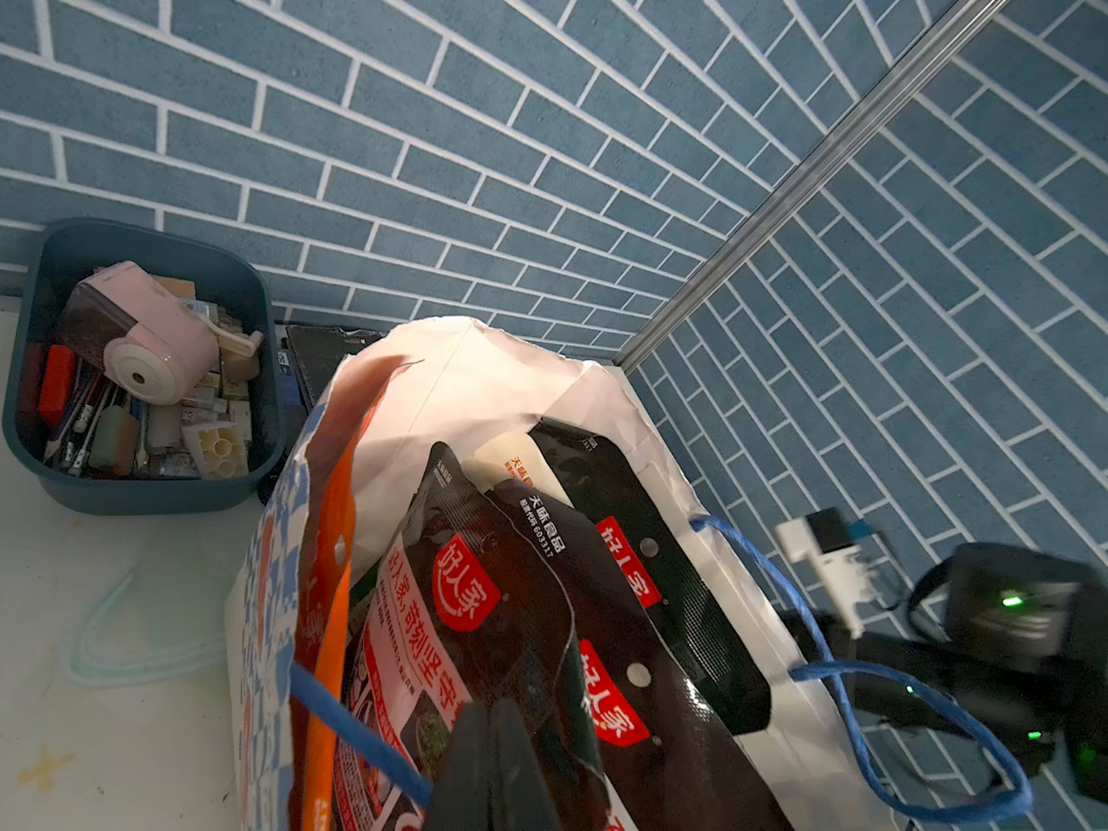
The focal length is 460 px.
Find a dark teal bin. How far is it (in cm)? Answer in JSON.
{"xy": [80, 246], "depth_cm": 38.4}
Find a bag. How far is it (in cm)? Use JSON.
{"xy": [449, 382], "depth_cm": 21.4}
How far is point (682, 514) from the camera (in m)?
0.237
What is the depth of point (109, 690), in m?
0.298
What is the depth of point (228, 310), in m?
0.468
